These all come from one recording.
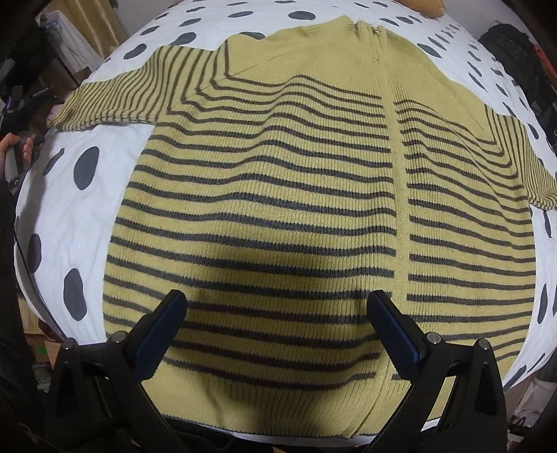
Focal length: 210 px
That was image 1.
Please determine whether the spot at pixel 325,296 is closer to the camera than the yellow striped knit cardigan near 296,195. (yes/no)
Yes.
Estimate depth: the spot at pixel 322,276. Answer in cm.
14.3 cm.
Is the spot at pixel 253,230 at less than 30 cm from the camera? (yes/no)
Yes.
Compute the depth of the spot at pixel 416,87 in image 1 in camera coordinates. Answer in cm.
19.4 cm.
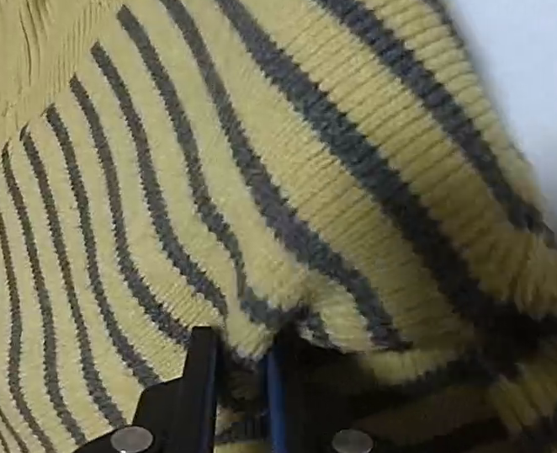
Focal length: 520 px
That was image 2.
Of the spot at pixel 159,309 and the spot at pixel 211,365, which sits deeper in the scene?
The spot at pixel 159,309.
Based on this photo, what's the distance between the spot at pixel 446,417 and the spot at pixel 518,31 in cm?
10.7 cm.
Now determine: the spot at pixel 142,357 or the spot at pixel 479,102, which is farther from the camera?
The spot at pixel 142,357.
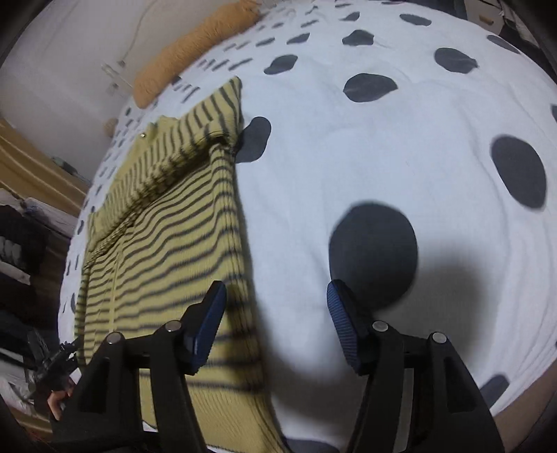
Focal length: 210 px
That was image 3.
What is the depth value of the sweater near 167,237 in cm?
20.3 cm.
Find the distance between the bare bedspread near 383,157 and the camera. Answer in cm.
13.2 cm.
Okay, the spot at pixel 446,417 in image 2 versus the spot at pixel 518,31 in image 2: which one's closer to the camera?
The spot at pixel 446,417 in image 2.
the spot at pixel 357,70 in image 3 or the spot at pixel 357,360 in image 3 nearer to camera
The spot at pixel 357,360 in image 3.
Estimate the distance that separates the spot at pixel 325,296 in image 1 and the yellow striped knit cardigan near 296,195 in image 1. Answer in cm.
7.7 cm.
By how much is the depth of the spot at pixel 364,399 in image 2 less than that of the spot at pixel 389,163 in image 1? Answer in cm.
4.6 cm.
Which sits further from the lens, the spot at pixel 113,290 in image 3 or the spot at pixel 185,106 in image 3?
The spot at pixel 185,106 in image 3.
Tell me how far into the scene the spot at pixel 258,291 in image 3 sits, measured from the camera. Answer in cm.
14.1 cm.
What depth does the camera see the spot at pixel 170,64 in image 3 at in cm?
74.9 cm.
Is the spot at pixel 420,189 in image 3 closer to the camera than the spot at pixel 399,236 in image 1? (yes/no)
Yes.
